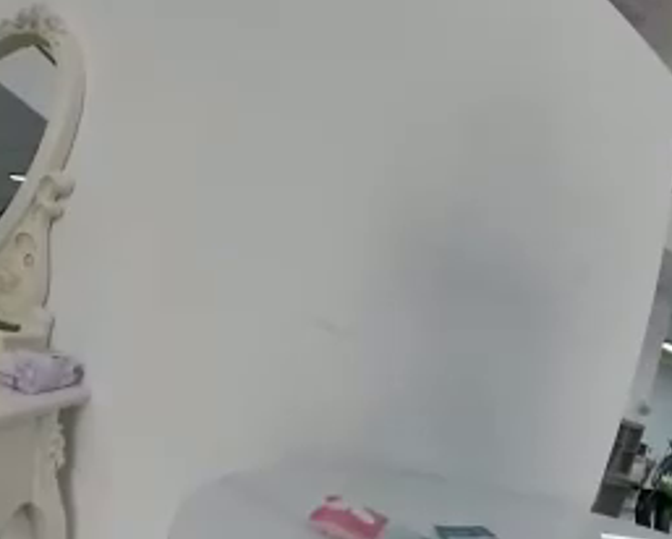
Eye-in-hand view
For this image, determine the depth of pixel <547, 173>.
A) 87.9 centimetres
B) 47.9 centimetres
A
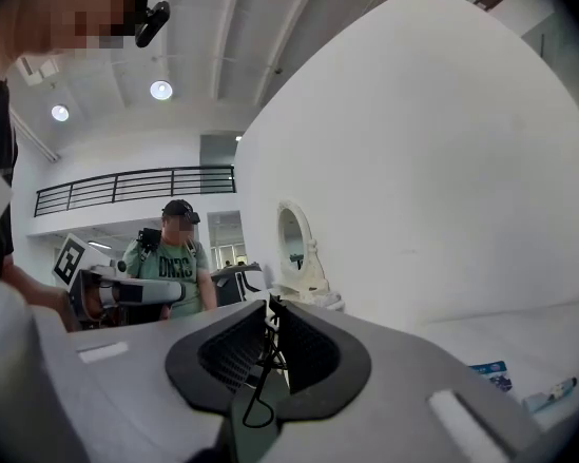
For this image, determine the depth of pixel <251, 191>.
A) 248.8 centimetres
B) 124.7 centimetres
A
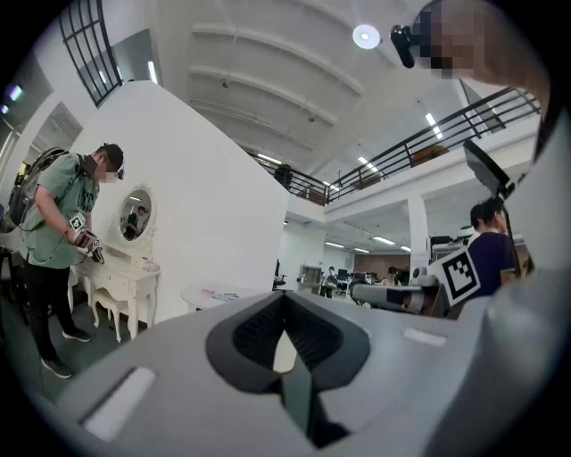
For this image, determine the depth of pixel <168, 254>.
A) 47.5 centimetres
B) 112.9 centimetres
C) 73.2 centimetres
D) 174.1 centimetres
B
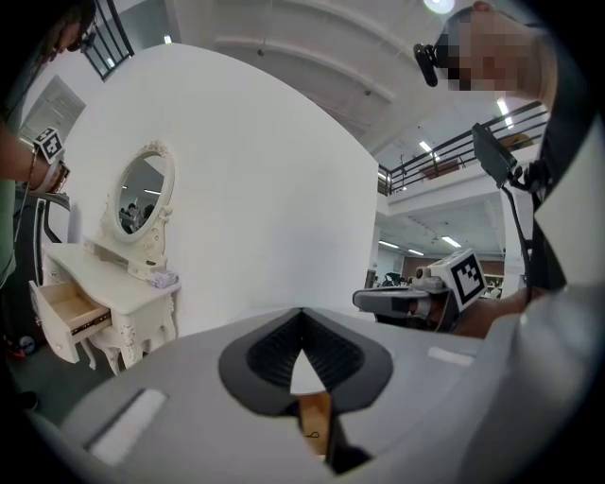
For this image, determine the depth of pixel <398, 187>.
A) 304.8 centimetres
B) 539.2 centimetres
A
